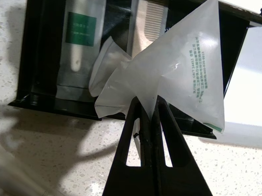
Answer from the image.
The estimated width of the green label at (x=79, y=39) is 3 centimeters.
As the crow flies, the green label at (x=79, y=39) to the open black box at (x=32, y=55) is 5 centimeters.
